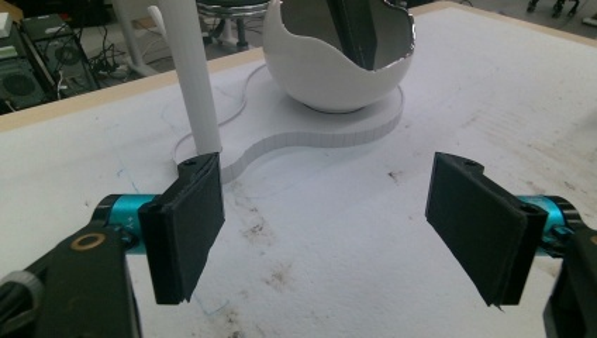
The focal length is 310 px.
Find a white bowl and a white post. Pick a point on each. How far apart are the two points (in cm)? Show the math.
White bowl: pixel (317, 75), depth ≈ 23.8 cm
White post: pixel (206, 135), depth ≈ 23.0 cm
Offset across the image ≈ 9.7 cm
Depth offset = 23.8 − 23.0 = 0.8 cm
Straight-line distance = √(offset across the image² + depth offset²) = √(9.7² + 0.8²) = 9.7 cm
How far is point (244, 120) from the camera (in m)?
0.279
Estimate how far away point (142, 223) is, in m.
0.070
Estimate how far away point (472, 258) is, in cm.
8.4
